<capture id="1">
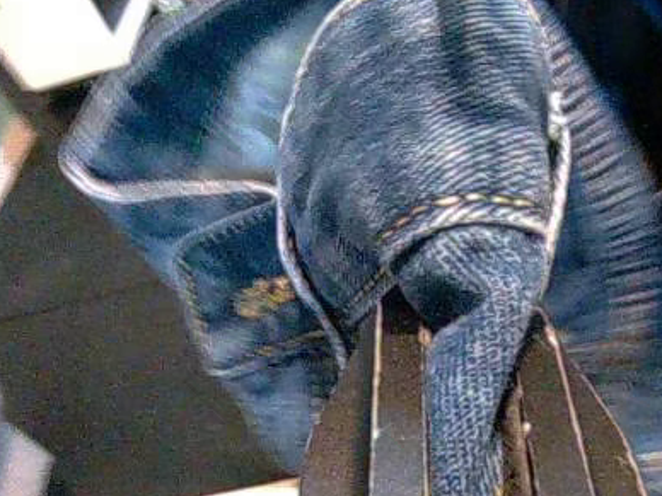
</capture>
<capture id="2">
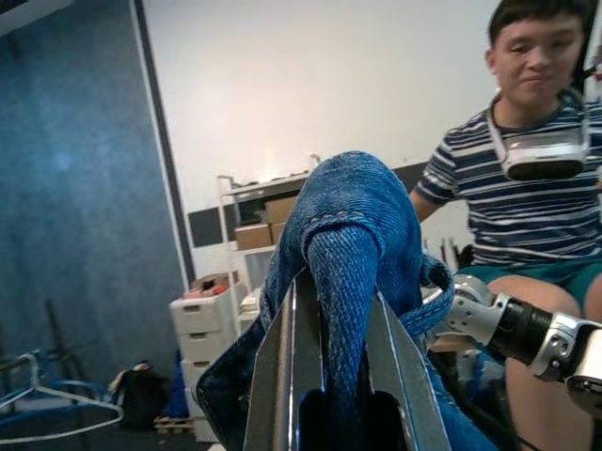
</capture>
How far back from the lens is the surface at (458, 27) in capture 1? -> 9.3 centimetres
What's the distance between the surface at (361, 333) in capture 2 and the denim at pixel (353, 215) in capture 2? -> 2.7 centimetres
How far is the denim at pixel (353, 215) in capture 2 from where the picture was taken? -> 8.6 centimetres
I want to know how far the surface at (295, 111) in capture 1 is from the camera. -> 11.4 centimetres
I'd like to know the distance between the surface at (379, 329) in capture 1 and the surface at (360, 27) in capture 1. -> 4.7 centimetres
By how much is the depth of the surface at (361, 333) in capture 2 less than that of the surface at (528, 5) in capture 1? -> 2.2 centimetres
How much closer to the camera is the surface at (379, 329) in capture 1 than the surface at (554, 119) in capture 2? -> 73.1 centimetres
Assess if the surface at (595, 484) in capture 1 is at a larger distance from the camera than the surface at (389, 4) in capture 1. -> No
